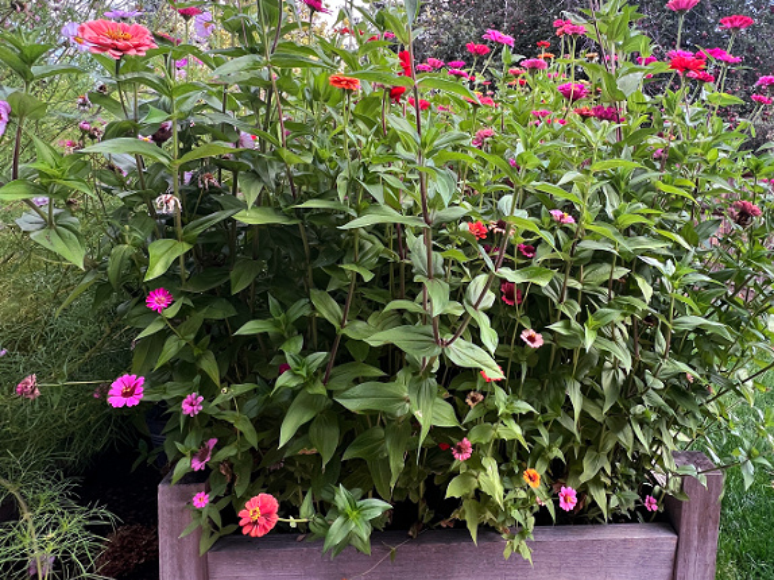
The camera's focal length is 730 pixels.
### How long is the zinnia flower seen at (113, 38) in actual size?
10.6 cm.

